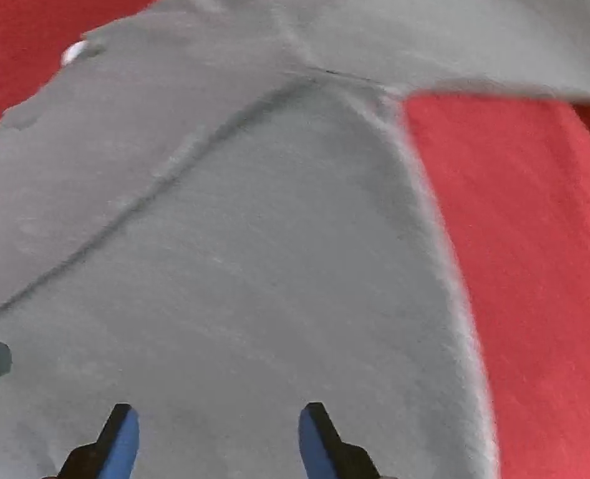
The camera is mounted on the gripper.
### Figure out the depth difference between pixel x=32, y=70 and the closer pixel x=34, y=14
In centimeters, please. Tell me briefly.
Around 4.7 cm deeper.

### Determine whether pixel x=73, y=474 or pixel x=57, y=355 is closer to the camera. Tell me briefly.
Pixel x=73, y=474 is closest.

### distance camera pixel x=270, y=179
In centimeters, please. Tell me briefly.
Roughly 19.6 cm.

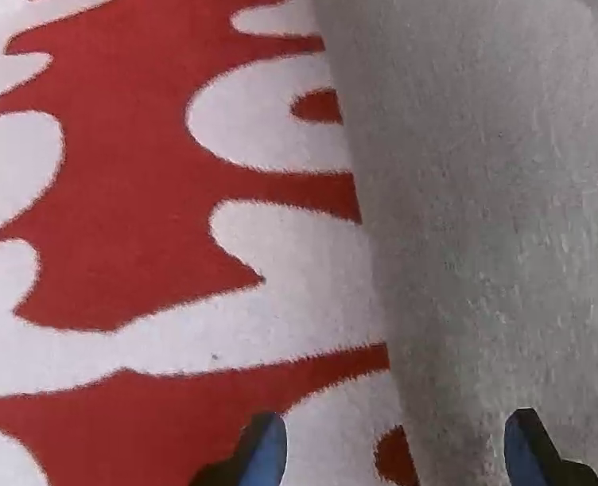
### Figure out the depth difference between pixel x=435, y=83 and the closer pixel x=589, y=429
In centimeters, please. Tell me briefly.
Around 3.8 cm deeper.

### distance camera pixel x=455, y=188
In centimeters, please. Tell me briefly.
Roughly 14.8 cm.

